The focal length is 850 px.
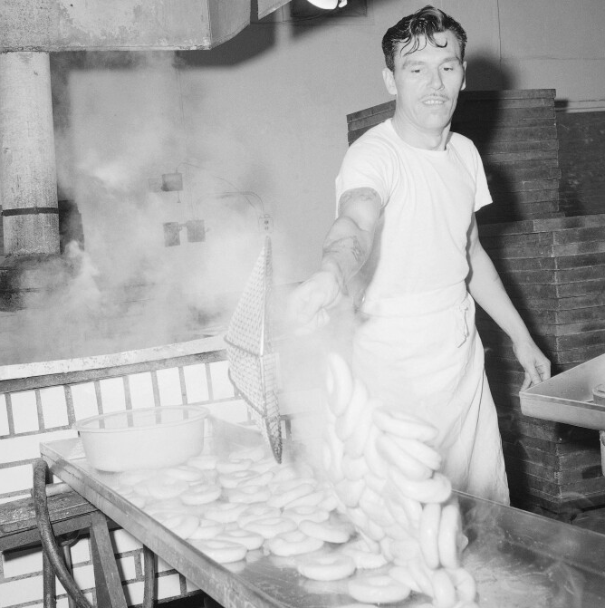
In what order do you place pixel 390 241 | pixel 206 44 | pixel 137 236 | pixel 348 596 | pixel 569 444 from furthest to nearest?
pixel 137 236 > pixel 569 444 > pixel 206 44 > pixel 390 241 > pixel 348 596

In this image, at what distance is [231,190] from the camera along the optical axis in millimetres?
7068

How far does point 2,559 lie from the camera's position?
97.1 inches

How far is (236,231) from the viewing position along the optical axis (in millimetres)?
7473

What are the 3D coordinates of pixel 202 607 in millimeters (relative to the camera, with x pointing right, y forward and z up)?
(-336, 2844, -1019)

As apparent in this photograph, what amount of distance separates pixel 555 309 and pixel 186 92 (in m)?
3.96

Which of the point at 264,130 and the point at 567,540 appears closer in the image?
the point at 567,540

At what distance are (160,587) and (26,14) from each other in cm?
197

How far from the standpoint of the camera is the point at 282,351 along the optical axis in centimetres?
280

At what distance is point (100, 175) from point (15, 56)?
2.87 meters

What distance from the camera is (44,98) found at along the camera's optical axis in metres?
4.02

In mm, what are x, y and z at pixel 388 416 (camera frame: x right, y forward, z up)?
(136, 1323, -176)

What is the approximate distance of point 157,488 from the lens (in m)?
1.79

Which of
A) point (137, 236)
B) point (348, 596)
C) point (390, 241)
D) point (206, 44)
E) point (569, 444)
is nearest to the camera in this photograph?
point (348, 596)

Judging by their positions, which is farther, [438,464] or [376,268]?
[376,268]

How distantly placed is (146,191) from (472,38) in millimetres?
3265

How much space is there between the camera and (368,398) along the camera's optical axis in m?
1.38

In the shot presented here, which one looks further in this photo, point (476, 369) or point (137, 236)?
point (137, 236)

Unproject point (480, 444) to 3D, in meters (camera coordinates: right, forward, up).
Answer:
(0.49, 2.33, -0.39)

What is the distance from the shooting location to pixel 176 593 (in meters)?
2.69

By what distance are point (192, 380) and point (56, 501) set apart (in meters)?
0.67

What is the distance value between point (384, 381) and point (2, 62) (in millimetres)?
2649

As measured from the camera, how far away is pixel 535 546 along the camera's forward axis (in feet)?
4.39
